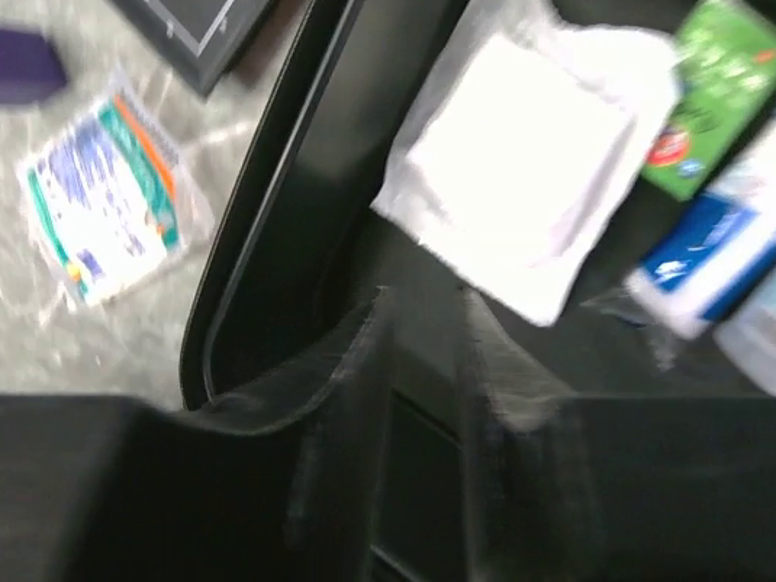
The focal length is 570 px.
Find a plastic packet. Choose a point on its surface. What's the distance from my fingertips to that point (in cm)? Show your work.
Where the fingertips would meet: pixel (424, 301), depth ≈ 14.9 cm
Plastic packet: pixel (116, 208), depth ≈ 30.3 cm
Forward = object depth − fingertip depth = 30.3 − 14.9 = 15.4 cm
Right of the fingertips ≈ -17.0 cm
Down from the fingertips ≈ -3.0 cm
Total distance = √(forward² + right² + down²) = √(15.4² + (-17.0)² + (-3.0)²) = 23.1 cm
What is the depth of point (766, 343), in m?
0.175
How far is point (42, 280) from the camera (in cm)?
34.3
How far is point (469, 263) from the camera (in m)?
0.232
